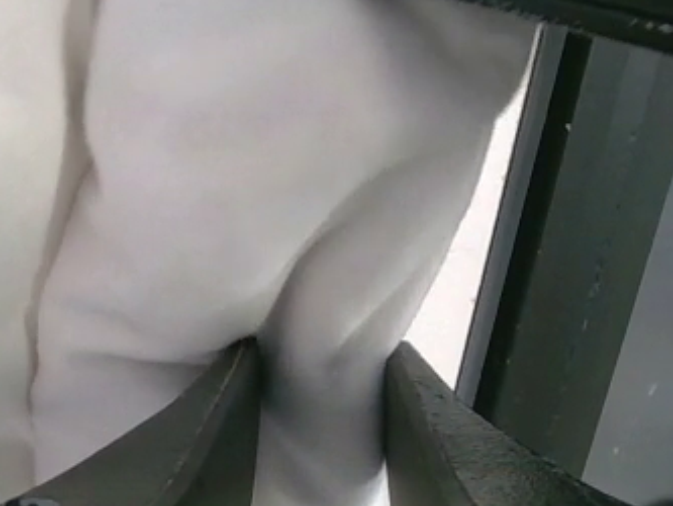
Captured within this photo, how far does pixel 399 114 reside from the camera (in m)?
0.139

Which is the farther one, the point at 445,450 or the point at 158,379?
the point at 158,379

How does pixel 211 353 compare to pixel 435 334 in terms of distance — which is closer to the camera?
pixel 211 353

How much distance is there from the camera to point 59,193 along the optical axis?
0.479 ft

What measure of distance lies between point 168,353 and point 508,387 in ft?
0.699

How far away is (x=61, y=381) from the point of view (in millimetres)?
152

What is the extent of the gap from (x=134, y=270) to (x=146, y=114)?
0.027m

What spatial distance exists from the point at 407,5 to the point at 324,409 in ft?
0.244

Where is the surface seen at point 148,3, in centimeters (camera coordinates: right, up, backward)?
(-3.1, 4.0, -13.1)

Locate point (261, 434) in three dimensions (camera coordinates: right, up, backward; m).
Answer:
(-0.015, -0.036, -0.159)

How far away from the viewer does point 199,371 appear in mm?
153

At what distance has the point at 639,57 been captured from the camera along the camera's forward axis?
33.2 cm

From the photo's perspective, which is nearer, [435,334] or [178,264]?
[178,264]

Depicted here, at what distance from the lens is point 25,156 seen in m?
0.138

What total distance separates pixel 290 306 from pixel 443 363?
0.148 m

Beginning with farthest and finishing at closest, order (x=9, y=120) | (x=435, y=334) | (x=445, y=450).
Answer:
(x=435, y=334), (x=9, y=120), (x=445, y=450)

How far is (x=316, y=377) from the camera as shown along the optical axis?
150 mm

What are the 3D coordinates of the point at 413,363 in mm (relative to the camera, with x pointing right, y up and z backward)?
(13, -18, -133)

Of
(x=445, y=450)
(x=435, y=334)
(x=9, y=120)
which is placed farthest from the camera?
(x=435, y=334)

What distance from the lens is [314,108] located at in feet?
0.442

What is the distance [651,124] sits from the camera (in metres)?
0.363

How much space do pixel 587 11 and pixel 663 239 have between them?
35.5cm

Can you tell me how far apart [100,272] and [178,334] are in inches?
0.71
